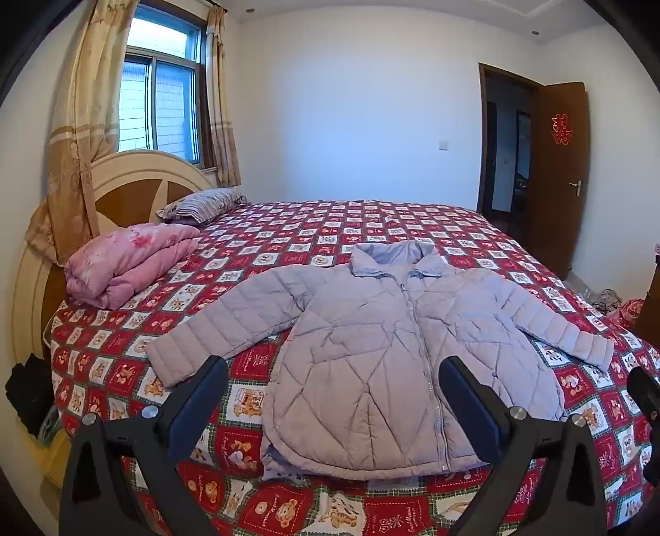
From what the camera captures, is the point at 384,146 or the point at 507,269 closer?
the point at 507,269

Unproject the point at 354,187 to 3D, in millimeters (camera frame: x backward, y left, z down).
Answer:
(-2338, -214, -942)

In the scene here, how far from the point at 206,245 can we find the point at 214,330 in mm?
671

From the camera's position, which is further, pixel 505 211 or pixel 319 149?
pixel 505 211

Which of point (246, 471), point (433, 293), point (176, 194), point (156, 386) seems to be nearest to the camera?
point (246, 471)

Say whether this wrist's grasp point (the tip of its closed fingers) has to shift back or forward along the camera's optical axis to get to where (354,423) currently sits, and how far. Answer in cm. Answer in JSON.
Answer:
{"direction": "forward", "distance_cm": 17.1}

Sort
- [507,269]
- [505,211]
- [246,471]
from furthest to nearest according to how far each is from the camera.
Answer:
1. [505,211]
2. [507,269]
3. [246,471]

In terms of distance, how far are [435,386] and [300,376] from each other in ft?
0.679

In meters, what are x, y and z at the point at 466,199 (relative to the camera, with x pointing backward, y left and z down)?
(-2.276, -1.387, -0.880)

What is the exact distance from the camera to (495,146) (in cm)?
310.9

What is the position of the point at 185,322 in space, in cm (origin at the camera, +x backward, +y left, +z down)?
(-53.4, 35.5, 9.0)

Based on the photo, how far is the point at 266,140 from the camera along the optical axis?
2120 mm

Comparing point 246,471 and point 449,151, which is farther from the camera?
point 449,151

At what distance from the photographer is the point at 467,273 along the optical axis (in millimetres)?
611

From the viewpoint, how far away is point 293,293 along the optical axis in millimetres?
575

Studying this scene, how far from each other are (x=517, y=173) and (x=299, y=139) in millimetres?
3734

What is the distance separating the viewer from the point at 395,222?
1189mm

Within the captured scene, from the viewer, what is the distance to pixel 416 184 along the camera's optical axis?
89.46 inches

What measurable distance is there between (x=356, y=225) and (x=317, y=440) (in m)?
0.969

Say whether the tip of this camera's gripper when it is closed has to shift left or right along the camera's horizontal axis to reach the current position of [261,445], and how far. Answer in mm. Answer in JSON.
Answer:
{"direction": "left", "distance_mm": 94}

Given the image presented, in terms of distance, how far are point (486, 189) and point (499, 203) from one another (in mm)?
409

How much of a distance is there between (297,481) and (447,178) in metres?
2.633

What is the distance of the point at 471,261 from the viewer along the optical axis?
0.778 m

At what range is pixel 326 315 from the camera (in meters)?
0.488

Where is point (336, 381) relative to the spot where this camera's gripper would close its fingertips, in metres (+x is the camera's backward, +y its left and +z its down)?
(-0.229, -0.005, 0.108)

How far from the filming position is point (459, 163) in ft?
6.910

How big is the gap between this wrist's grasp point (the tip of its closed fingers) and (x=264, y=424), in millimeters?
241
